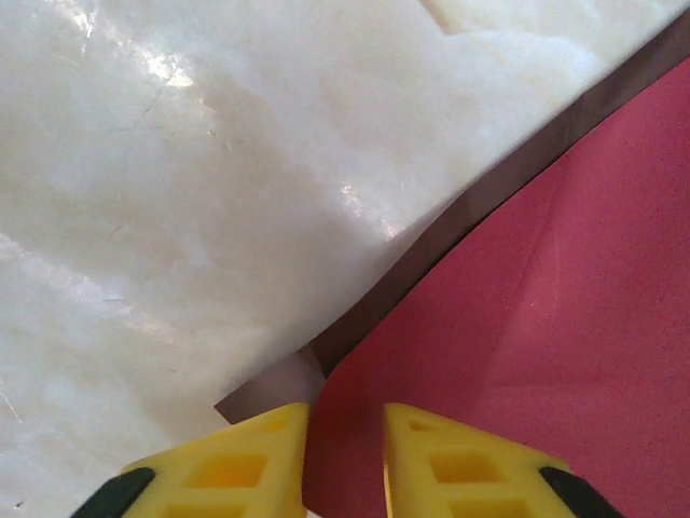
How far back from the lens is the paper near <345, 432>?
10.4 cm
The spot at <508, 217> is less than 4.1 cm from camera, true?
No
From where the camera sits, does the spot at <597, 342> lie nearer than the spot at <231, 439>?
No
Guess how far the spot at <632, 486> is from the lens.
12.4 cm
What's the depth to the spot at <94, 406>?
9.7 cm
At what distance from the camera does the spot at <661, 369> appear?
11.2 cm
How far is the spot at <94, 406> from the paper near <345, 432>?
5.9 cm
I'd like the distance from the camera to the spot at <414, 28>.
8.1 cm
